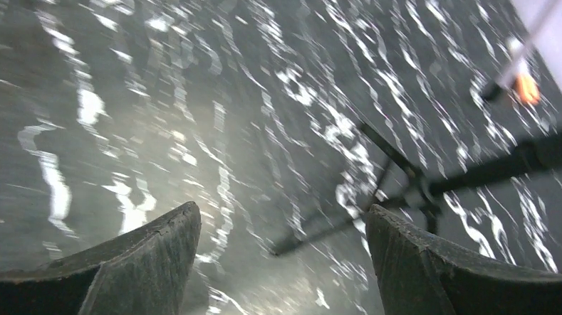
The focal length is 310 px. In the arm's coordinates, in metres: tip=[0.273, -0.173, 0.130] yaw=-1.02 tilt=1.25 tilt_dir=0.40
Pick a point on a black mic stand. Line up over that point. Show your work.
Black mic stand: pixel (547, 153)
Spot straight below the gripper: (228, 238)
Gap right in the picture ≈ 0.127 m
Gap up in the picture ≈ 0.030 m
Picture right, in the arm's axes = (cos(yaw), sin(yaw)) = (cos(-1.02), sin(-1.02)) = (0.523, -0.852)
Picture up, in the arm's axes = (-sin(yaw), cos(yaw)) = (0.852, 0.523)
Move = gap right × picture right + gap up × picture up = 0.127 × (0.523, -0.852) + 0.030 × (0.852, 0.523) = (0.092, -0.093) m
Target = tip + move = (0.273, -0.173) + (0.092, -0.093) = (0.365, -0.266) m
Distance to move = √(0.092² + (-0.093)²) = 0.131 m
Lined up already (within 0.02 m)? 0.131 ≥ 0.02, so no
